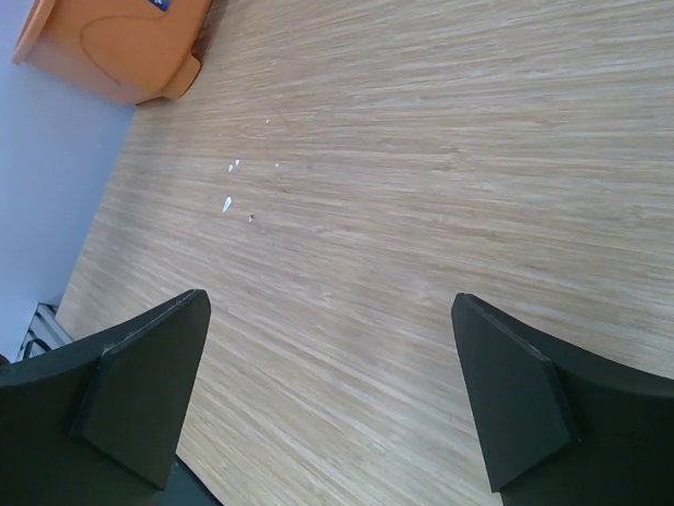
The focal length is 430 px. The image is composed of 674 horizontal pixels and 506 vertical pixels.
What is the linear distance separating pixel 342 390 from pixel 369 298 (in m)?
0.061

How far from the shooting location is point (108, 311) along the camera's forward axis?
1.710 feet

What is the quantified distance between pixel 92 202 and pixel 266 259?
505 mm

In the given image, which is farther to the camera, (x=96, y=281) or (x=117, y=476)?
(x=96, y=281)

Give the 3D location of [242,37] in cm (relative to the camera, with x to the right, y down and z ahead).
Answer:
(-11.1, -25.5, 50.1)

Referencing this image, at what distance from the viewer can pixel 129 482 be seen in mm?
96

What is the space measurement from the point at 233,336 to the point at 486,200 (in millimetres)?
229

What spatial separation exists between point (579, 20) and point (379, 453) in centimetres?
27.4

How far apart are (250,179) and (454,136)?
0.679ft

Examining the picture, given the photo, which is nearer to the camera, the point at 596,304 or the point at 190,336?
the point at 190,336

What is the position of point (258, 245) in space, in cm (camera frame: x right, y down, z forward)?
(-6.8, -0.7, 37.0)

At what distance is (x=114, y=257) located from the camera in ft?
1.824

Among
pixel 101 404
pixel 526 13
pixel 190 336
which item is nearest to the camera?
pixel 101 404

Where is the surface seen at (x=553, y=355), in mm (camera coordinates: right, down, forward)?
(47, 22, 92)

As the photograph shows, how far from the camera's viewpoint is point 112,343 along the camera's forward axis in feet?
0.313

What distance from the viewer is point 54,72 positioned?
0.572 metres

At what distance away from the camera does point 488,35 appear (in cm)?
28.0

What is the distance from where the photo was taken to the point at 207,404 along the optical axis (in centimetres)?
35.3

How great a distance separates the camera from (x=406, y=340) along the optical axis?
0.833ft

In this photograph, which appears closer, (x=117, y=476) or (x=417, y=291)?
(x=117, y=476)

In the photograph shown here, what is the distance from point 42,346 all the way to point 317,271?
53.4 cm

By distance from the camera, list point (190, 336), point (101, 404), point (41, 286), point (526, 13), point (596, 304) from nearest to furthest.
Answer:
1. point (101, 404)
2. point (190, 336)
3. point (596, 304)
4. point (526, 13)
5. point (41, 286)

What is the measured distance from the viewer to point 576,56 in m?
0.238
